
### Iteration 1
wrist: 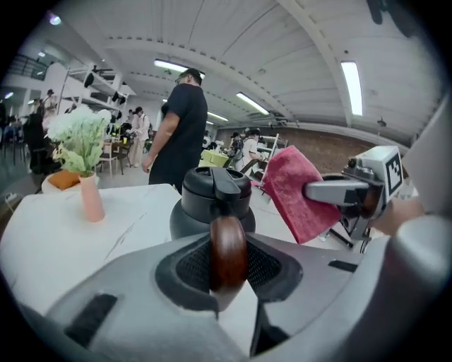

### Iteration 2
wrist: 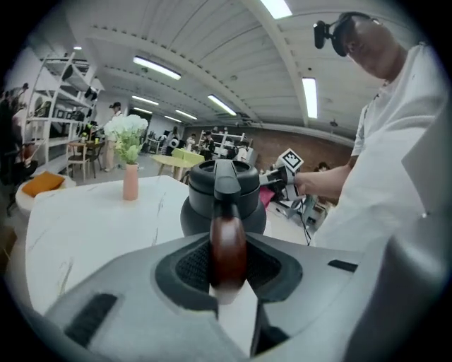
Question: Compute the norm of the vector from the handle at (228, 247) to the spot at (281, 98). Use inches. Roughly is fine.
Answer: about 131 inches

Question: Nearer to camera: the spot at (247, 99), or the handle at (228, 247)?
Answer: the handle at (228, 247)

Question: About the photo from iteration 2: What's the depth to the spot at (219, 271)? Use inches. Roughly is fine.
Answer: about 3 inches

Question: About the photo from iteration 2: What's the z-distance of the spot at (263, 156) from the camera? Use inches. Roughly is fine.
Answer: about 153 inches

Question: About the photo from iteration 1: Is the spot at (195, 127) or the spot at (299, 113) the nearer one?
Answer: the spot at (195, 127)

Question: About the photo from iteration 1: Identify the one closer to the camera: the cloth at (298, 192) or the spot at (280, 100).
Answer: the cloth at (298, 192)

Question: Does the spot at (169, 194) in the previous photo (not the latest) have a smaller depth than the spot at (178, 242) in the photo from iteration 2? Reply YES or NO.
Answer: NO

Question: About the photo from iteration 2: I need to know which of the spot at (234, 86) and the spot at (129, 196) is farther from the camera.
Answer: the spot at (234, 86)

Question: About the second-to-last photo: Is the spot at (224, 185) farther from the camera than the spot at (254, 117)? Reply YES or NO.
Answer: NO

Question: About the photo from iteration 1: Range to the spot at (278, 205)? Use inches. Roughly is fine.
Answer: about 6 inches

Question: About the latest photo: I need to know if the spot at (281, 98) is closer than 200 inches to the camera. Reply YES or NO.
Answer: YES

